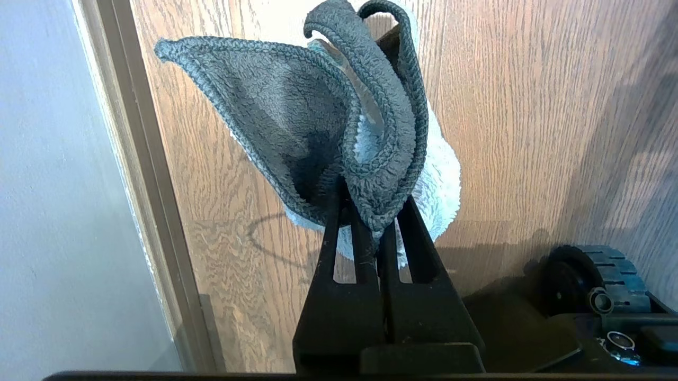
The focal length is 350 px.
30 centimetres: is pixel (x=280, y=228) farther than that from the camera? yep
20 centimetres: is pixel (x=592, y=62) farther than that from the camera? yep
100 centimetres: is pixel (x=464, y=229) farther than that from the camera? nope
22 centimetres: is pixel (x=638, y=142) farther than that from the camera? yep
